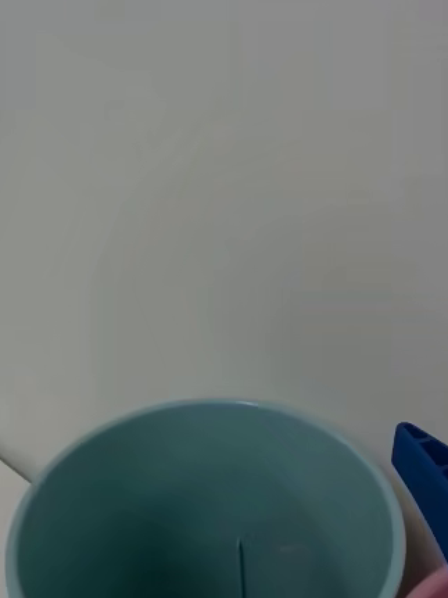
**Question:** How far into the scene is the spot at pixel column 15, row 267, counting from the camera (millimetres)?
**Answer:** 452 mm

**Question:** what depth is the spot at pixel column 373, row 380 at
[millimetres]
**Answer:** 265 mm

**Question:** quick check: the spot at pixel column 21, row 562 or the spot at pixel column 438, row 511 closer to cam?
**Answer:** The spot at pixel column 438, row 511

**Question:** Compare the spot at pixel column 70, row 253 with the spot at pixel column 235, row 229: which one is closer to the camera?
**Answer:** The spot at pixel column 235, row 229

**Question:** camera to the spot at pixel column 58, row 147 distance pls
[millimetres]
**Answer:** 360 mm

